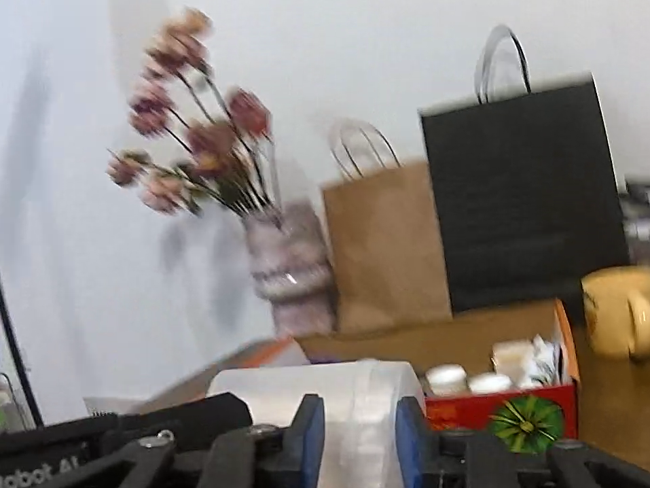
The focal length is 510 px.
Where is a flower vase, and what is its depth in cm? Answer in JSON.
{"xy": [287, 248], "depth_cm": 80.7}
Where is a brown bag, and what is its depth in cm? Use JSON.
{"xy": [382, 214], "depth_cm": 78.2}
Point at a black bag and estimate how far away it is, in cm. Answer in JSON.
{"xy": [521, 171], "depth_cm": 63.2}
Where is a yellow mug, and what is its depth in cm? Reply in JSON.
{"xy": [623, 306], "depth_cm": 49.0}
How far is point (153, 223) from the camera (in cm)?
108.0
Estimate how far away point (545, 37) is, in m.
0.666
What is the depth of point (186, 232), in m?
1.044
